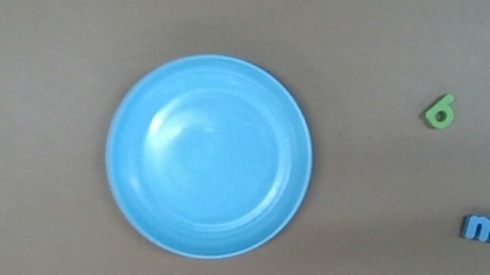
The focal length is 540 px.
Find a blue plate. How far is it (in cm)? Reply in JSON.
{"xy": [209, 145], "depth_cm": 54.1}
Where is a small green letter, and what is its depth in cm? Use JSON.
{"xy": [439, 116], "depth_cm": 53.5}
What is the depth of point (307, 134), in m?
0.514
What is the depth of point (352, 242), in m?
0.554
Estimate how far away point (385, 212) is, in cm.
54.9
